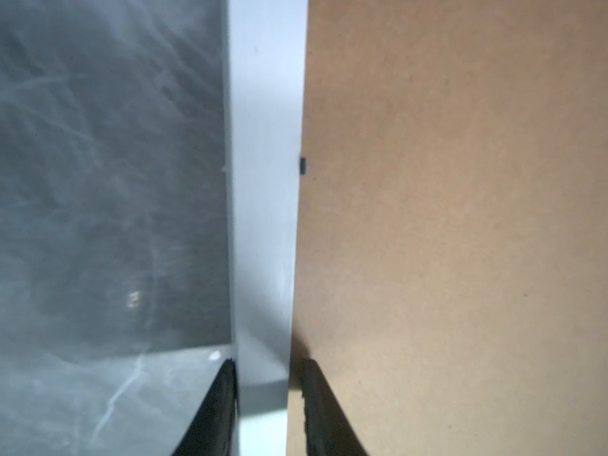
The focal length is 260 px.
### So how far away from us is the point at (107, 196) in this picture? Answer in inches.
2.8 in

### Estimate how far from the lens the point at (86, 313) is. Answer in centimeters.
8.0 cm

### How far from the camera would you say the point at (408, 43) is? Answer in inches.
2.9 in

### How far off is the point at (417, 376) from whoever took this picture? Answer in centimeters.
11.4 cm

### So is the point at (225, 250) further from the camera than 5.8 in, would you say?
nope

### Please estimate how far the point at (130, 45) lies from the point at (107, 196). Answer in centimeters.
4.1 cm

